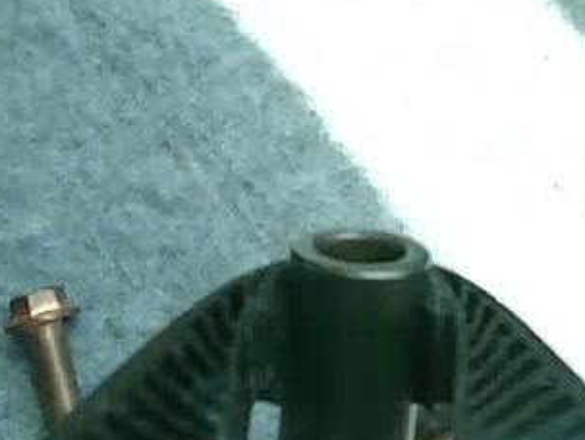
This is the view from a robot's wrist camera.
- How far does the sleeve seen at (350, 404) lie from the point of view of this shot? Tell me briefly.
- Depth: 4.8 inches.
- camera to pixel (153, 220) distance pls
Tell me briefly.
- Roughly 11.1 inches from the viewpoint.
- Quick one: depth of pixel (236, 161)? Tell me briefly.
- It's roughly 11.1 inches from the lens.
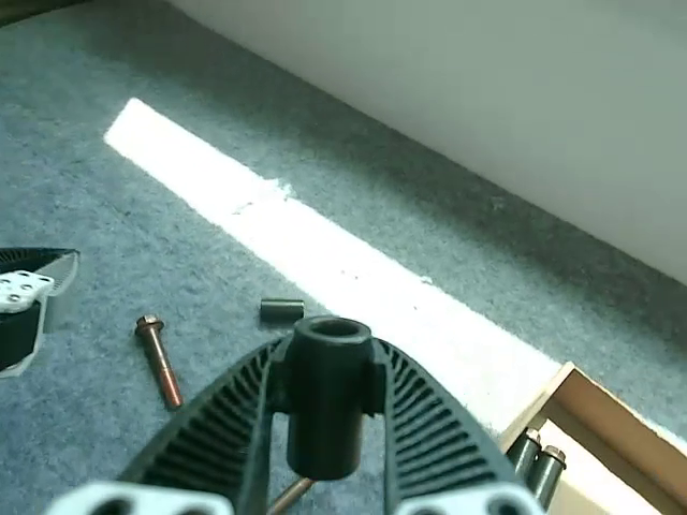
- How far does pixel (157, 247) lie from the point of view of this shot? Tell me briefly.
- Depth: 16.6 inches.
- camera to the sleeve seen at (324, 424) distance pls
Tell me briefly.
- Roughly 4.6 inches from the viewpoint.
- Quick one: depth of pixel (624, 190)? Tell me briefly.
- It's roughly 18.4 inches from the lens.
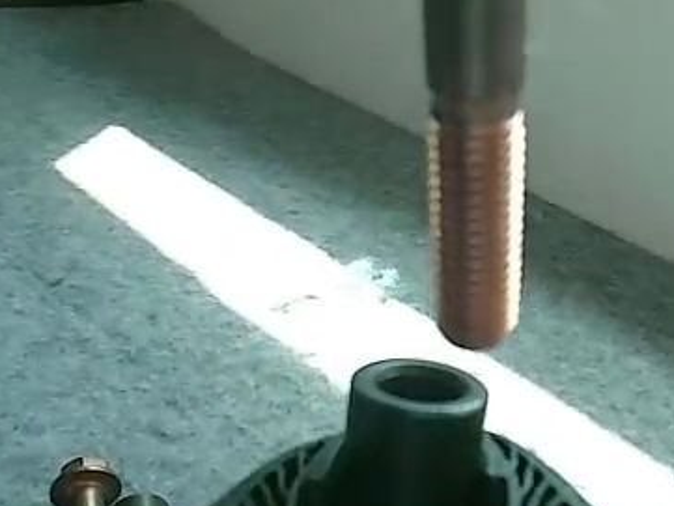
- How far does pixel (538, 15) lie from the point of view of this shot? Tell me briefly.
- Depth: 20.1 inches.
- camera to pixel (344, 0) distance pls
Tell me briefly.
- Roughly 24.5 inches from the viewpoint.
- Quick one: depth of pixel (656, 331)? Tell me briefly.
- It's roughly 16.4 inches from the lens.
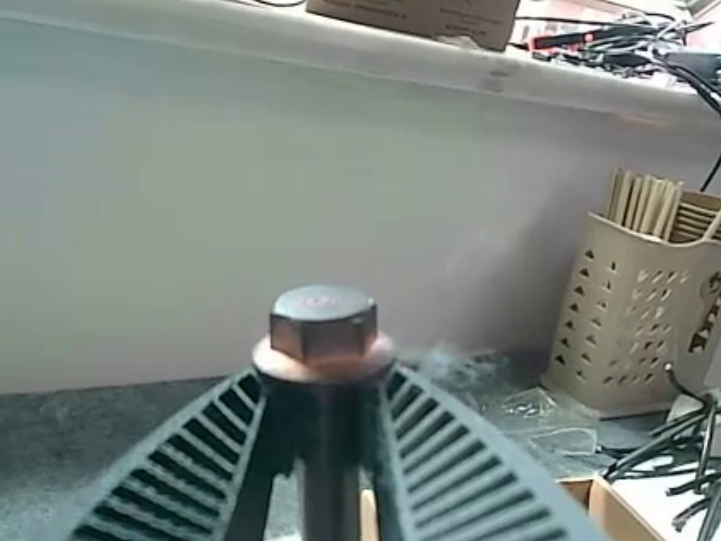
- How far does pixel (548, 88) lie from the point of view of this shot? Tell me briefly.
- Depth: 24.1 inches.
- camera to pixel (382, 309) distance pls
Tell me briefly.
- Roughly 25.0 inches from the viewpoint.
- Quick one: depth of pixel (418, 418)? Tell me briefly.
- It's roughly 4.2 inches from the lens.
